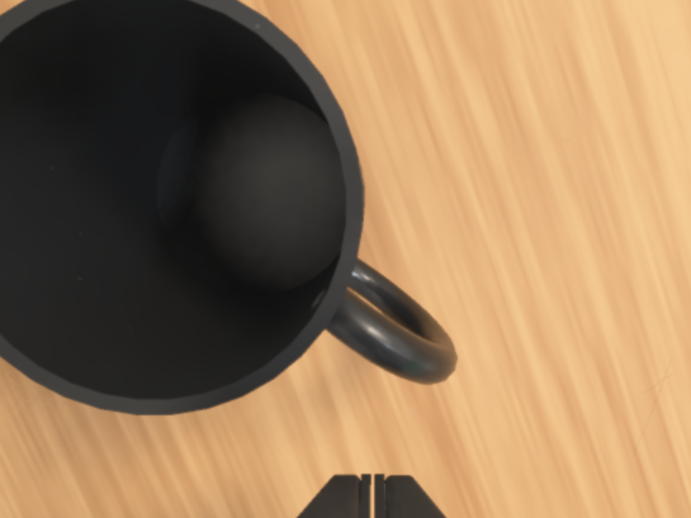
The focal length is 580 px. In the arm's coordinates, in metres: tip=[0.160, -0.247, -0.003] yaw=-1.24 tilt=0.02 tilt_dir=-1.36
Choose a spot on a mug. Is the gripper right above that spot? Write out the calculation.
Mug: pixel (169, 203)
Where the gripper would land: (370, 376)
Gap right in the picture ~ -0.071 m
Gap up in the picture ~ 0.064 m
Picture right, in the arm's axes = (cos(yaw), sin(yaw)) = (cos(-1.24), sin(-1.24)) = (0.325, -0.946)
Picture up, in the arm's axes = (-sin(yaw), cos(yaw)) = (0.946, 0.325)
Move = gap right * picture right + gap up * picture up = -0.071 * (0.325, -0.946) + 0.064 * (0.946, 0.325) = (0.037, 0.088) m
New position = tip + move = (0.160, -0.247) + (0.037, 0.088) = (0.197, -0.159) m
Length of the move = sqrt(0.037**2 + 0.088**2) = 0.095 m
Lined up (within 0.02 m)? 0.095 >= 0.02, so no
